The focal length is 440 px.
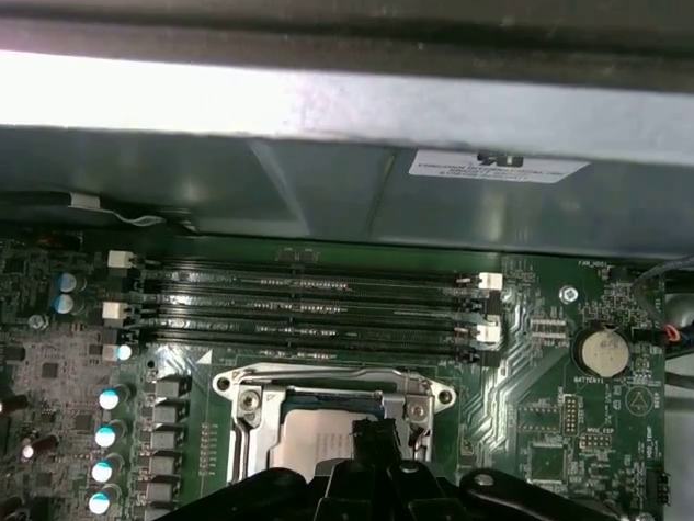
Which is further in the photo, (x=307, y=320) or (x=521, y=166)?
(x=307, y=320)

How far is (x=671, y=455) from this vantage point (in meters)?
0.197

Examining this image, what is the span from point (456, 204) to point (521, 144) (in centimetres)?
7.5

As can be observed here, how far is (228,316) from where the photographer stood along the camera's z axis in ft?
0.605

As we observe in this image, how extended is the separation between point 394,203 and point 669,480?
17.5 centimetres

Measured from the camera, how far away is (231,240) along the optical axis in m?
0.188

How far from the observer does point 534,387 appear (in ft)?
0.608

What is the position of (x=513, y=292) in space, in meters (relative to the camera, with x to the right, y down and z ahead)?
(0.072, 0.014, 0.189)

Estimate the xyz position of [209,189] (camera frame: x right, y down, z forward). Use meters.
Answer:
(-0.040, -0.021, 0.128)

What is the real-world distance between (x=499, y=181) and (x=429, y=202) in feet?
0.081

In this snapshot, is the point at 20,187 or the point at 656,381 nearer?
the point at 20,187

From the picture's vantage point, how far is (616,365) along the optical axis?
18.0 centimetres

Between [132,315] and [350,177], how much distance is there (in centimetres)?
12.6

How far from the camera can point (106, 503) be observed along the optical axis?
0.171 meters

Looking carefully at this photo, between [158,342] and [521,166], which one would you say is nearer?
[521,166]

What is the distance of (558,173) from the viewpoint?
0.083 meters

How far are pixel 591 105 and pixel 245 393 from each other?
0.166 metres

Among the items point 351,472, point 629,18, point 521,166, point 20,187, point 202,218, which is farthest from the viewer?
point 202,218

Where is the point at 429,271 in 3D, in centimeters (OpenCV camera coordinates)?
(3.5, 0.5, 18.7)

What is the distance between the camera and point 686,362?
0.202m

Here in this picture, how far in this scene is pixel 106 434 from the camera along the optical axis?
173 mm

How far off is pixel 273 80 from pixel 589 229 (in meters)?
0.127

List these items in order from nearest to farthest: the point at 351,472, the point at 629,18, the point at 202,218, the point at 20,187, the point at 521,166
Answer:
1. the point at 629,18
2. the point at 521,166
3. the point at 351,472
4. the point at 20,187
5. the point at 202,218
